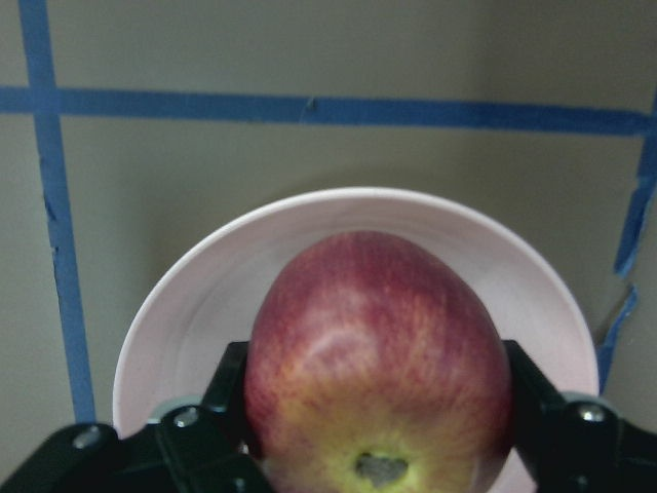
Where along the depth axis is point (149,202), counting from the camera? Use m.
Approx. 0.193 m

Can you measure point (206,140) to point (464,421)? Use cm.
Approx. 13.8 cm

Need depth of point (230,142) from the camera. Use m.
Approx. 0.187 m

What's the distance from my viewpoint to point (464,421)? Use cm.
Approx. 10.4 cm

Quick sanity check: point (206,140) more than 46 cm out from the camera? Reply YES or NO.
NO

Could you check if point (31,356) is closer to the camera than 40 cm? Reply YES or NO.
YES

